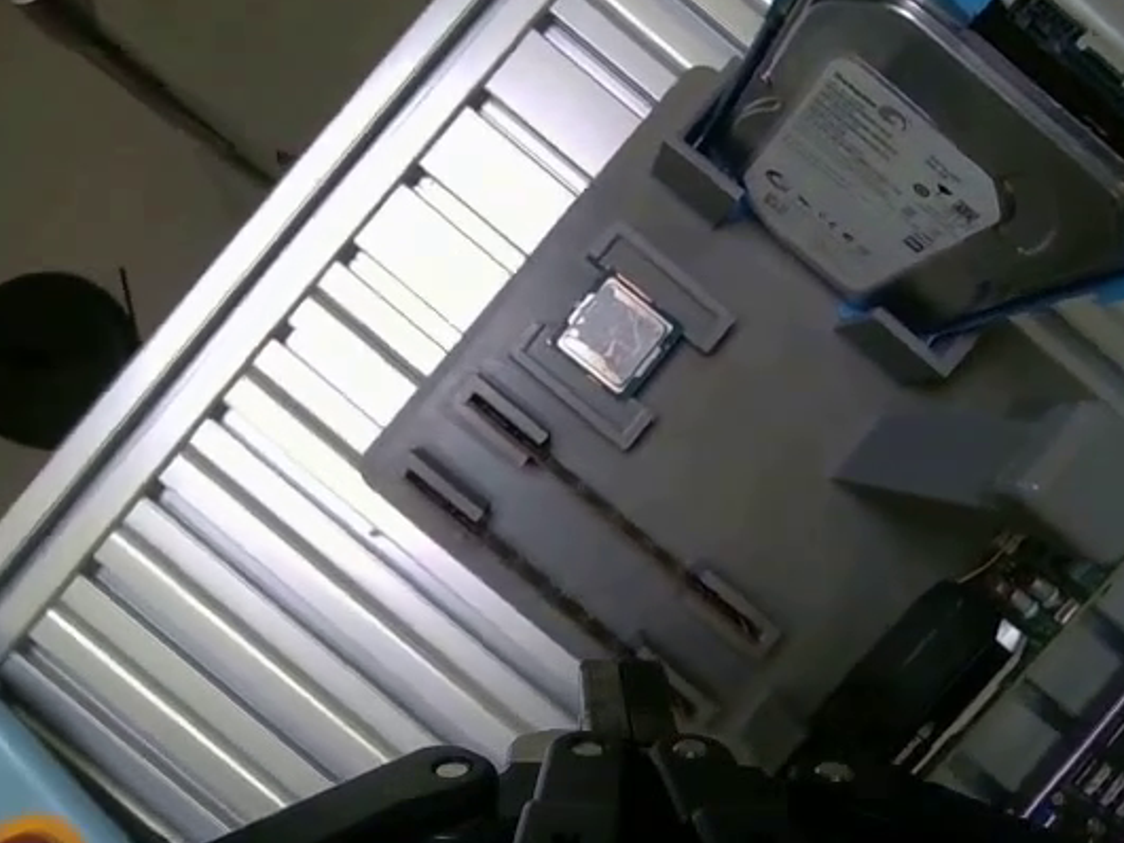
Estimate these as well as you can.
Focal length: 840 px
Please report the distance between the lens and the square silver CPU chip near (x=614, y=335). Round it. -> The depth is 31 centimetres.
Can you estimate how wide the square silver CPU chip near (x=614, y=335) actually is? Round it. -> Probably around 4 centimetres.
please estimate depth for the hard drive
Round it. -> I'd estimate 22 centimetres.
